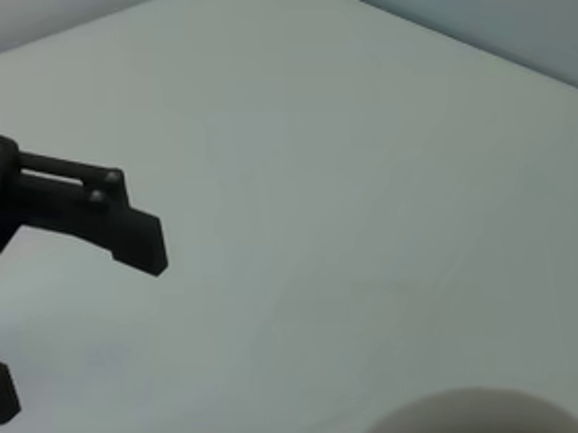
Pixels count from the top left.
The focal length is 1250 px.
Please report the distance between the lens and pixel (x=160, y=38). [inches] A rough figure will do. Roughly 35 inches
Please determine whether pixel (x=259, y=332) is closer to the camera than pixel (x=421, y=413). No
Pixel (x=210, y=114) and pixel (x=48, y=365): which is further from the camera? Pixel (x=210, y=114)
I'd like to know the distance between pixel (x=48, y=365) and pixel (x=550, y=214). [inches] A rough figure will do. Roughly 10 inches
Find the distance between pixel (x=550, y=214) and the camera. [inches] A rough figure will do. Roughly 24 inches
